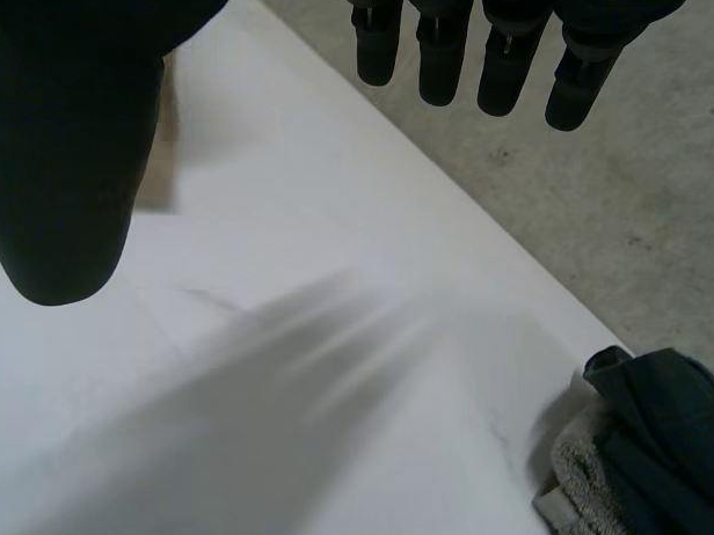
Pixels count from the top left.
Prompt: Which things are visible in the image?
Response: Black robotic fingers, white surface, dark fabric, grey fabric, tan object, grey floor

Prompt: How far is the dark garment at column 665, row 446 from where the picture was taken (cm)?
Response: ~23.7 cm

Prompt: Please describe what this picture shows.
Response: The picture shows the black fingers of a robotic hand above a white surface on which a shadow falls, with dark and grey fabric in the lower right corner and a grey, concrete-like floor beyond.

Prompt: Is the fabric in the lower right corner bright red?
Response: No, it is dark and grey.

